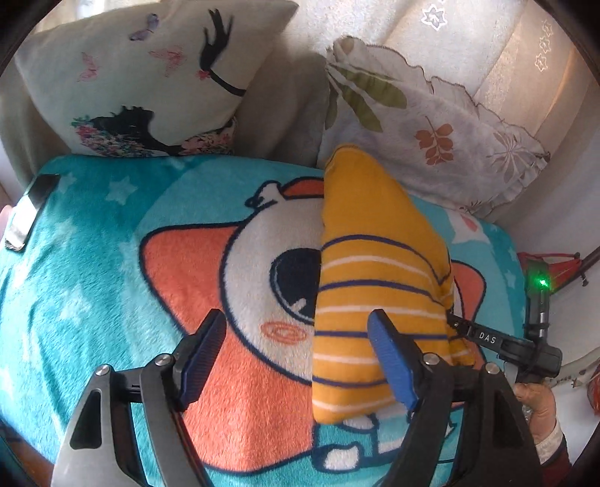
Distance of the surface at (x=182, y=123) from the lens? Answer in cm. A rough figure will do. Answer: Approximately 23 cm
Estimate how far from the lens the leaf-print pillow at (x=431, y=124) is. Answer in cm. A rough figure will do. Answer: Approximately 25 cm
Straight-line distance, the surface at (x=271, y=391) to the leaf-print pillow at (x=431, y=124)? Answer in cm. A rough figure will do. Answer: Approximately 38 cm
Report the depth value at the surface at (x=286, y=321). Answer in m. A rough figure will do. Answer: Approximately 0.23 m
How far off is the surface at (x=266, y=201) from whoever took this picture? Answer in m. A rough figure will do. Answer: Approximately 0.30 m
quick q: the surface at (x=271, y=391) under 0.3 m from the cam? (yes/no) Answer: Yes
